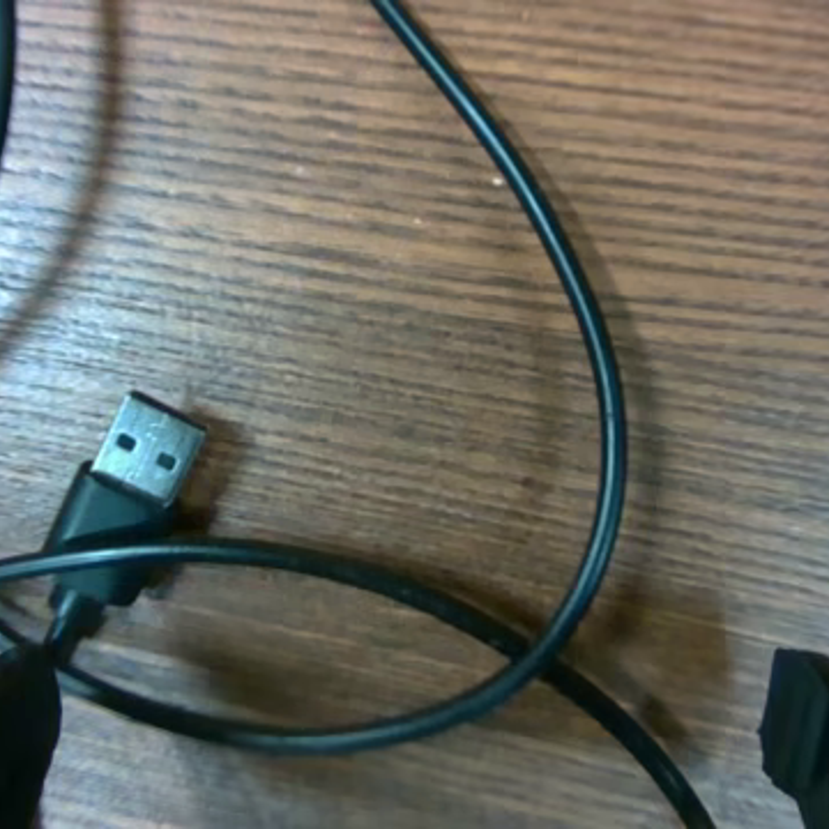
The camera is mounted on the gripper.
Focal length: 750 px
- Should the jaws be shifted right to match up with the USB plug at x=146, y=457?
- No.
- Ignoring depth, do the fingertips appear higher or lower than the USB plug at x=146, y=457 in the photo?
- The fingertips are lower in the photo.
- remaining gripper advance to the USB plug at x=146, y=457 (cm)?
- Something like 2 cm.
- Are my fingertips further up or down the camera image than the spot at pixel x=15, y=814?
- The fingertips are further up in the camera image.
